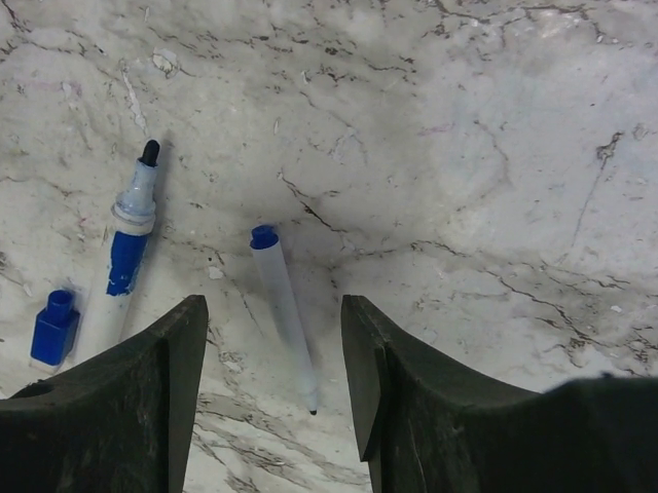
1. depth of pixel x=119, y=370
0.081 m.
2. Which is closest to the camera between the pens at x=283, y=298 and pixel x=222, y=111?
Pixel x=222, y=111.
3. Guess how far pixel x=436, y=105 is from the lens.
0.131 m.
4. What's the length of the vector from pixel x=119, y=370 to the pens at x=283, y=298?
0.085 m.
